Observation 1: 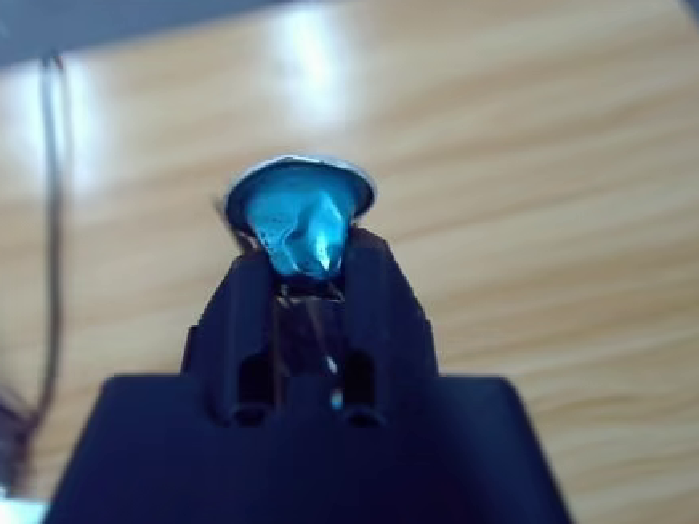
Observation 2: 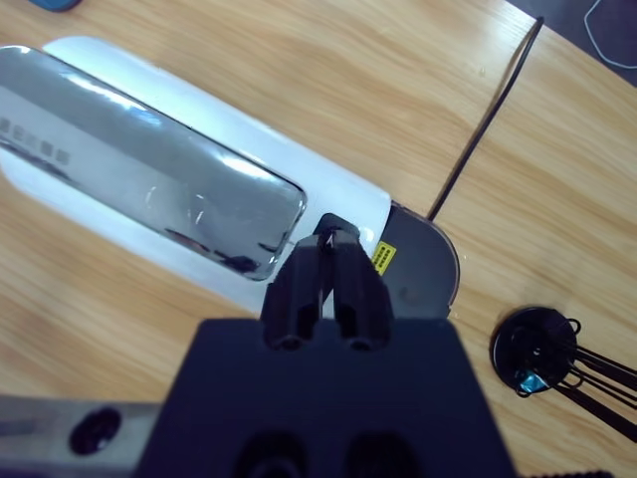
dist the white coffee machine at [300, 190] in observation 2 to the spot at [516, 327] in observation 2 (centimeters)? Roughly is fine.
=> 35 cm
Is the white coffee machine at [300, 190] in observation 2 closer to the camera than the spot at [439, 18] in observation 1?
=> yep
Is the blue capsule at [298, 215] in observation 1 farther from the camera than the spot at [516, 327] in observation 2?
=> nope
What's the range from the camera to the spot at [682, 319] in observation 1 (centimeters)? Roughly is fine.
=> 35 cm
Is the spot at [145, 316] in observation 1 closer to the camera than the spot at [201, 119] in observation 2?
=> nope
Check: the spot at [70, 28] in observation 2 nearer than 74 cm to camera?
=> yep
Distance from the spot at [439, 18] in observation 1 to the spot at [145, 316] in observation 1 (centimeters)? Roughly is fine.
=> 38 cm
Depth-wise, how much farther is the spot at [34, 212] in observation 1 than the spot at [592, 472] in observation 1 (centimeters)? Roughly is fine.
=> 8 cm
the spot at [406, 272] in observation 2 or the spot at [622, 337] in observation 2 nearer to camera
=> the spot at [406, 272] in observation 2
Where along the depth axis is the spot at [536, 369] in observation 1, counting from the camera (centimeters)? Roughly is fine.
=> 34 cm
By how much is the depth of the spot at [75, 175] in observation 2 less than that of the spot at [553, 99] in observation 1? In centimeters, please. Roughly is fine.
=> 29 cm
